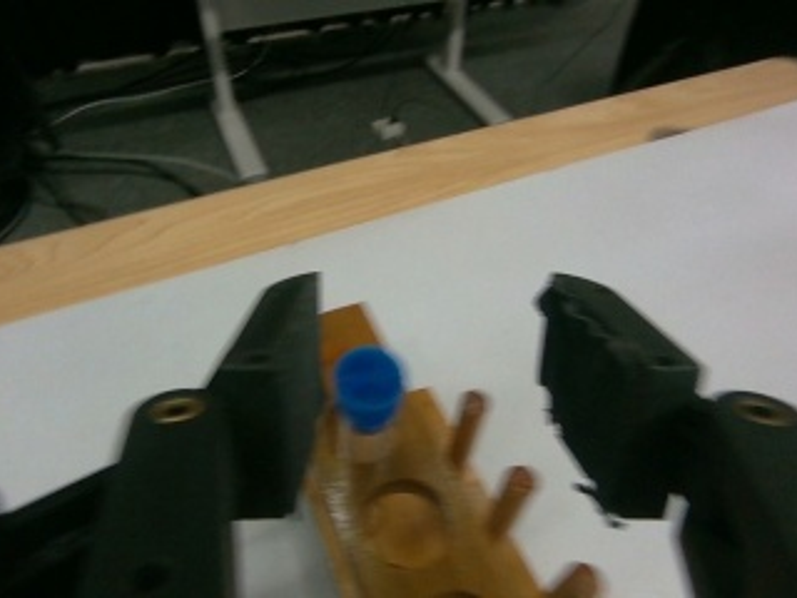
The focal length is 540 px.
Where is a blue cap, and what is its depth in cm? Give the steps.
Position in the image: (369, 392)
Opposite edges: (368, 347), (368, 432)
Size in the image = 432 - 347 = 85 px
Actual size: about 2.0 cm
Depth = focal length * actual size / size in the image = 540 * 2.0 / 85 = 12.7 cm
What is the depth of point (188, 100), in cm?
170.4
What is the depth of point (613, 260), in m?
0.332
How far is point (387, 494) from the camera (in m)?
0.141
